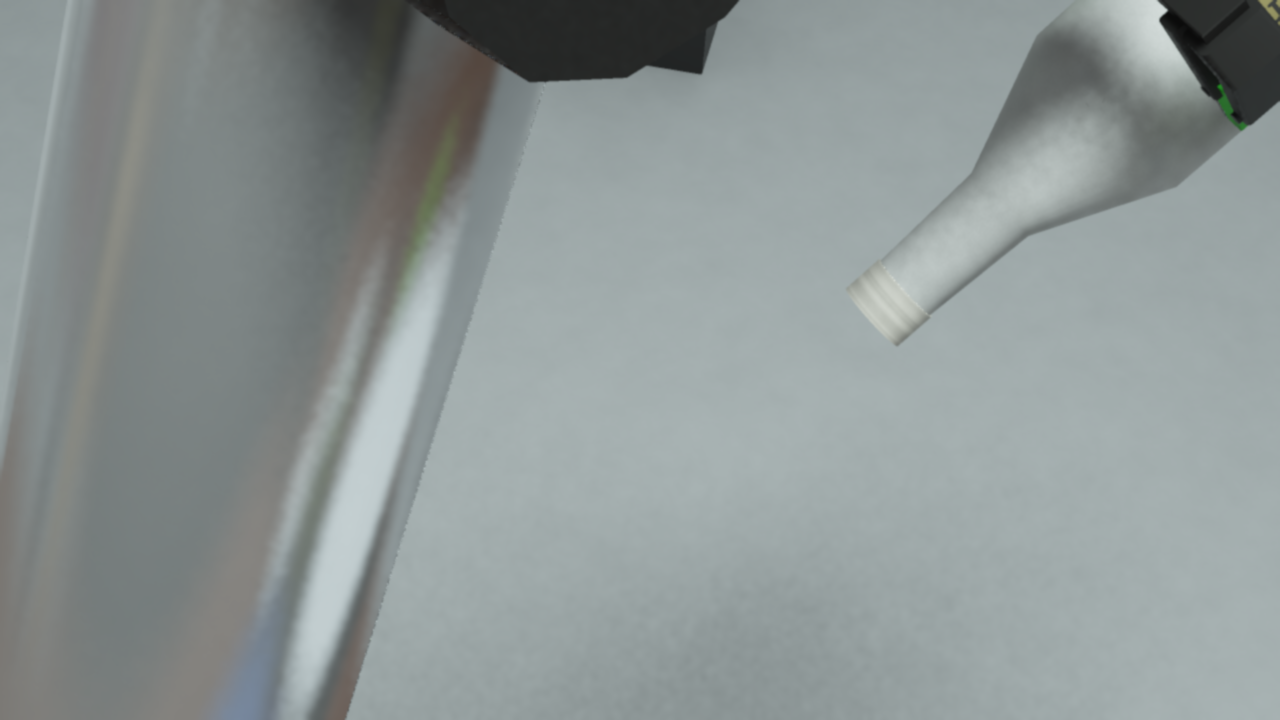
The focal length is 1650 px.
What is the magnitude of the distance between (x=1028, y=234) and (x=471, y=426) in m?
1.217

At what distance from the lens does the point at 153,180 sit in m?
0.243

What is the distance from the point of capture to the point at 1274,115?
88.34 inches

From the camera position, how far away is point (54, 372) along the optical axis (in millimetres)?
266

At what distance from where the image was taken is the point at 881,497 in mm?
1743

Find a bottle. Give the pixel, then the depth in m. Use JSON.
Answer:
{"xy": [1057, 154], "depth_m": 0.590}

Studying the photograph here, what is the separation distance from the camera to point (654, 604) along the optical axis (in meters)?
1.633

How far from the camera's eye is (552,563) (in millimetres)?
1662

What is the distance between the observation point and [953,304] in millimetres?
1953

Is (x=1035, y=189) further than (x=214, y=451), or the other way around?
(x=1035, y=189)

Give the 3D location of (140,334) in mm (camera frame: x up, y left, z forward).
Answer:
(4, 77, 254)

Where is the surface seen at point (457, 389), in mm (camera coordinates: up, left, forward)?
(-32, 201, 1820)

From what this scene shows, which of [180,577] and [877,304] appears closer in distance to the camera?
[180,577]

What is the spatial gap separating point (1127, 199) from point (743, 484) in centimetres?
116.0

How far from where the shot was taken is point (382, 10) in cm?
22.9

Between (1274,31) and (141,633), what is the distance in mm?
388

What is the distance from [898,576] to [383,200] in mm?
1477

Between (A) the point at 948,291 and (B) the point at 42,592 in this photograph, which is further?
(A) the point at 948,291
